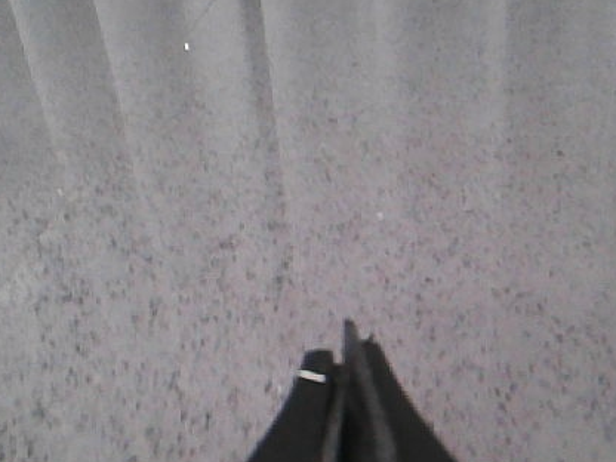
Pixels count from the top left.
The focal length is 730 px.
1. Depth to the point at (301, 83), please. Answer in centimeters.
46.6
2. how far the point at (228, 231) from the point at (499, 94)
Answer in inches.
7.9
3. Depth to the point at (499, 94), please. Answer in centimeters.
42.3
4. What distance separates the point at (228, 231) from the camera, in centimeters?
31.3
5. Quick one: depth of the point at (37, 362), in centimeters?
25.0
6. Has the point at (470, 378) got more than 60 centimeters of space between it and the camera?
Nope
